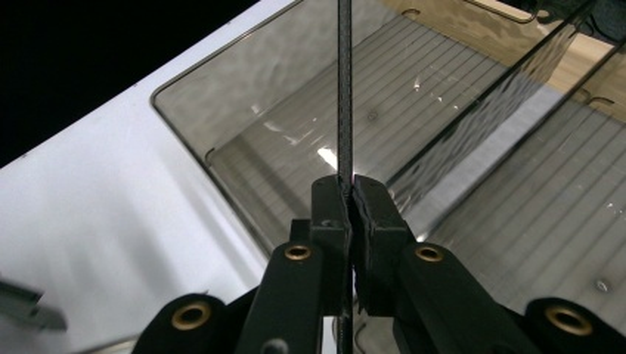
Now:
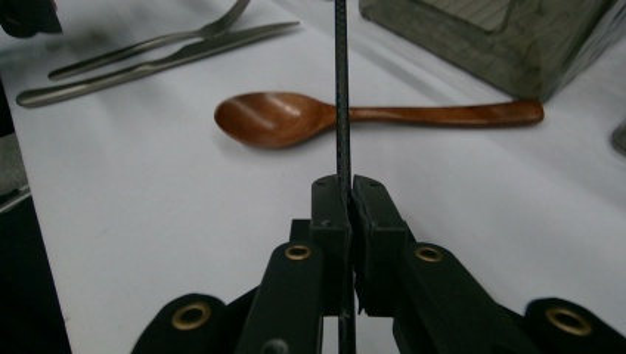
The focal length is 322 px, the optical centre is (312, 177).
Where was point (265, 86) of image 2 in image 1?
out of view
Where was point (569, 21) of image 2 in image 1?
out of view
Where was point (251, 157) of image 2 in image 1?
out of view
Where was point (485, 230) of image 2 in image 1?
out of view
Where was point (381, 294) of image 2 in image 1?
on the gripper
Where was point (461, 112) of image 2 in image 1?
out of view
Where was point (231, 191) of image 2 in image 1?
out of view
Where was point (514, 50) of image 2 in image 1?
out of view
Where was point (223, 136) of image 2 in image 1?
out of view
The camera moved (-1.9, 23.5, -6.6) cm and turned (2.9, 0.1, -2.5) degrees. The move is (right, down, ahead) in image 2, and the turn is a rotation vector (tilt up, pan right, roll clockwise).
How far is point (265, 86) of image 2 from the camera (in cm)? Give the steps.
Same point in image 1: out of view, so can't triangulate
Depth ≈ 22.5 cm
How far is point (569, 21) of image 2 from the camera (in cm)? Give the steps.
Same point in image 1: out of view, so can't triangulate
Depth ≈ 13.9 cm
